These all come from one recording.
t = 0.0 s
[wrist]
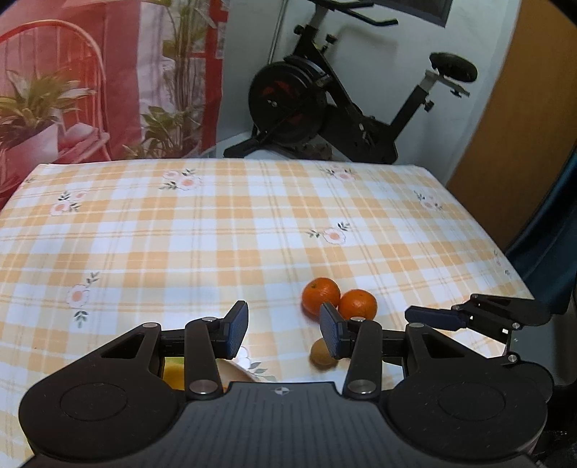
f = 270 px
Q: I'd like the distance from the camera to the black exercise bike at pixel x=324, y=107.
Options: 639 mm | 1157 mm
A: 1157 mm
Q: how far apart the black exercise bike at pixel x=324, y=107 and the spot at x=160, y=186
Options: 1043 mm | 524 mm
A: 1043 mm
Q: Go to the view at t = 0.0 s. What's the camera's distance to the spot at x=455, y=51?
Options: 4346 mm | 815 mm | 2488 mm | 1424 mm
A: 815 mm
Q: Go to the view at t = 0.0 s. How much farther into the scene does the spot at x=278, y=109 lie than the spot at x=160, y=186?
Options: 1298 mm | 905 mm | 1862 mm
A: 905 mm
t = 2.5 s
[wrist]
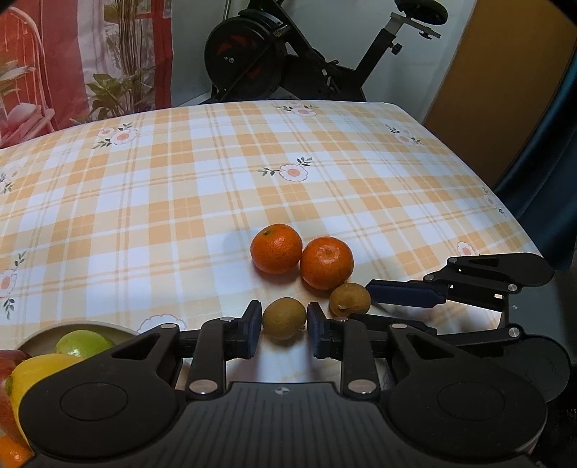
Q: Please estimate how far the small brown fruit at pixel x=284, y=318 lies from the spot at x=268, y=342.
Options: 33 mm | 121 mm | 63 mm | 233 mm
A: 33 mm
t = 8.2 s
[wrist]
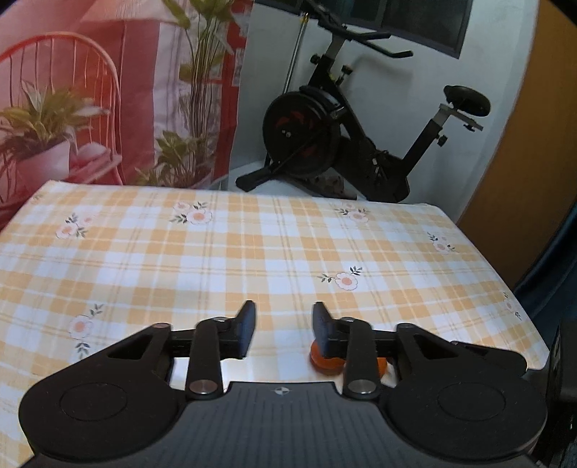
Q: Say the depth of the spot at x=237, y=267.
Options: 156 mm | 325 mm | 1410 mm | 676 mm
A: 325 mm
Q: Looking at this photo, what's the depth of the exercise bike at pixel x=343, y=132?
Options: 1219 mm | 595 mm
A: 1219 mm
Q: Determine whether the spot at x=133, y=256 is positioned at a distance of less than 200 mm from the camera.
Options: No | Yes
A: No
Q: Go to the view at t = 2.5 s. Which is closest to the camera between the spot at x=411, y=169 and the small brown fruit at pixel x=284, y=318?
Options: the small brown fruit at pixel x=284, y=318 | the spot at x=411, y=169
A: the small brown fruit at pixel x=284, y=318
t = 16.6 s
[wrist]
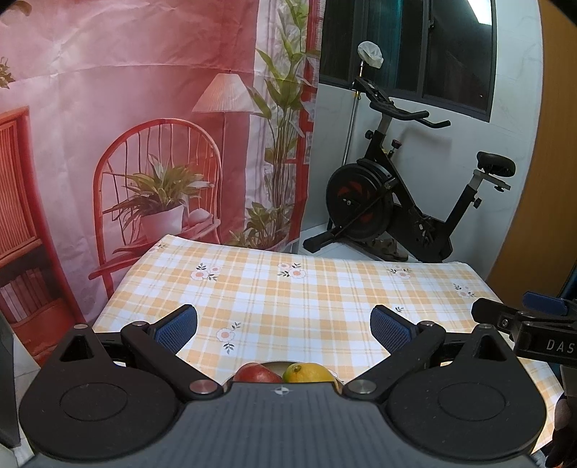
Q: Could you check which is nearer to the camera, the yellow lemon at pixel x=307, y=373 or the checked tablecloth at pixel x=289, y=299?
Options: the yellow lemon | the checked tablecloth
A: the yellow lemon
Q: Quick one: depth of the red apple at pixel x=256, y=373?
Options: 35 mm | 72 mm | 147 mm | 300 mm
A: 300 mm
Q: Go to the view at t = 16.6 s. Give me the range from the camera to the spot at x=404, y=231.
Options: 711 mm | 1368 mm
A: 1368 mm
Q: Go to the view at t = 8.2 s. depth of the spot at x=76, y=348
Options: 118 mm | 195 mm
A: 195 mm
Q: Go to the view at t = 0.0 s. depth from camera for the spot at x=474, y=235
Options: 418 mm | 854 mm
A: 418 mm
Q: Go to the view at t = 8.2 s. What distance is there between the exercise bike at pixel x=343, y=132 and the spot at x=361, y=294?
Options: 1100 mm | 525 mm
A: 1100 mm
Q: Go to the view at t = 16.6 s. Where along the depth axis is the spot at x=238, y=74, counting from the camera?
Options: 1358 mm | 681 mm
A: 681 mm
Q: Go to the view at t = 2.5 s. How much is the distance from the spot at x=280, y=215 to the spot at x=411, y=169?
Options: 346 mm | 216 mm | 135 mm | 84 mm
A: 216 mm
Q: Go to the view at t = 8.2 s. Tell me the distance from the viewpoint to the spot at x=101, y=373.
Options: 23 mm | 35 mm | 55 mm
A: 55 mm
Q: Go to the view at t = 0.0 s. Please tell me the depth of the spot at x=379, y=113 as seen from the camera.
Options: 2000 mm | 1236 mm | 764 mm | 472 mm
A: 1236 mm
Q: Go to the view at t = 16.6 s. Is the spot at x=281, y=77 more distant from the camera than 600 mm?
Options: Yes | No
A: Yes
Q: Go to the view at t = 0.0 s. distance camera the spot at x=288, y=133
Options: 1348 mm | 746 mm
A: 1348 mm
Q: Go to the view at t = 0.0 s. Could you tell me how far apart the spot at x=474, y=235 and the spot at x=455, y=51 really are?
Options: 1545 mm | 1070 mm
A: 1070 mm
